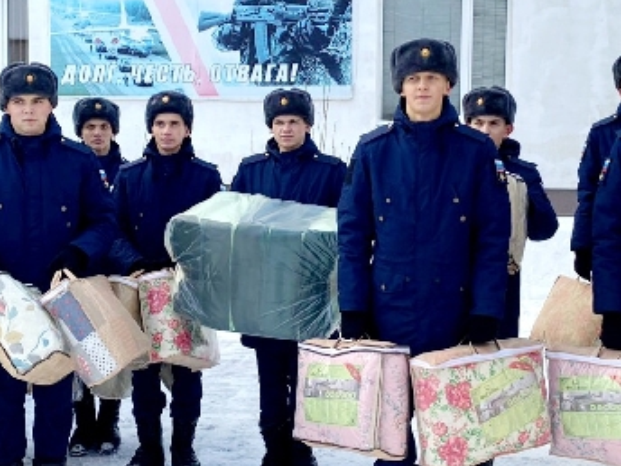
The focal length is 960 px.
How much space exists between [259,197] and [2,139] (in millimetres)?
1079

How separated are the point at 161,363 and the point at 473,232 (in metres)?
1.81

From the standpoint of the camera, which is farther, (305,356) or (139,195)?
(139,195)

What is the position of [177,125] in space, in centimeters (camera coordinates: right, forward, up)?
(-64, 460, 52)

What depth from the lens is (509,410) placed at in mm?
3369

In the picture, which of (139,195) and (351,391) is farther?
(139,195)

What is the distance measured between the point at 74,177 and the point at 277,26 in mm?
6185

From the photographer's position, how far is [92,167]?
12.9ft

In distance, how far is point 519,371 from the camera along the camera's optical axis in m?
3.39

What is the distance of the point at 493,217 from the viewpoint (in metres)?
3.45

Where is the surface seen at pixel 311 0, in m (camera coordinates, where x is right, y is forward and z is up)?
(0.01, 9.61, 2.34)

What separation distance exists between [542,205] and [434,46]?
1.11 metres

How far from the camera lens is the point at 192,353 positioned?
14.1 ft

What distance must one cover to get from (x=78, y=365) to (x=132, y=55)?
6.92 meters

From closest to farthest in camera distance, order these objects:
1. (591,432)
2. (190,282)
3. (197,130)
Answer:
(591,432)
(190,282)
(197,130)

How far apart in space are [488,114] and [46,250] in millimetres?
2028

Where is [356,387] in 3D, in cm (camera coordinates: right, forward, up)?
(16, 342, -55)

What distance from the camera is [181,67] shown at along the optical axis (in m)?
9.97

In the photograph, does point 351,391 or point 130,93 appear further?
point 130,93

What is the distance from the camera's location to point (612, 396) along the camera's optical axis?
11.0 ft

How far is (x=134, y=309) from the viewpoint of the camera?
4.29 meters

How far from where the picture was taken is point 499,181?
11.4 feet

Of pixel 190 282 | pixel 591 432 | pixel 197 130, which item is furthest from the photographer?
pixel 197 130
